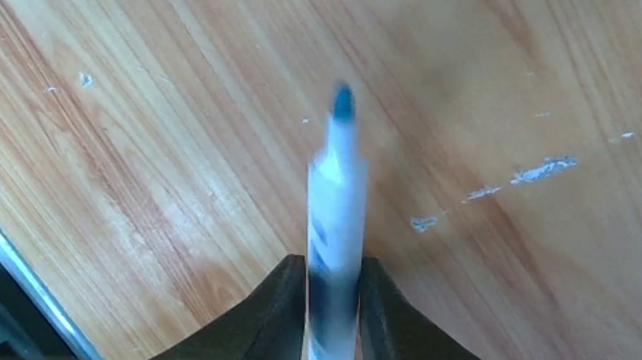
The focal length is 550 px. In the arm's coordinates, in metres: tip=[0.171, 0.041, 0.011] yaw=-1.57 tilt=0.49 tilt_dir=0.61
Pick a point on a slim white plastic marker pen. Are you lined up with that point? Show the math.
Slim white plastic marker pen: at (338, 173)
Spot straight below the gripper: (333, 271)
Gap right in the picture ≈ 0.005 m
Gap up in the picture ≈ 0.034 m
Picture right, in the arm's axes = (cos(yaw), sin(yaw)) = (cos(-1.57), sin(-1.57)) = (0.001, -1.000)
Picture up, in the arm's axes = (-sin(yaw), cos(yaw)) = (1.000, 0.001)
Move = gap right × picture right + gap up × picture up = 0.005 × (0.001, -1.000) + 0.034 × (1.000, 0.001) = (0.034, -0.005) m
Goal = tip + move = (0.171, 0.041) + (0.034, -0.005) = (0.205, 0.036) m
Length of the move = √(0.034² + (-0.005)²) = 0.034 m
Lined up (within 0.02 m)? 0.034 ≥ 0.02, so no
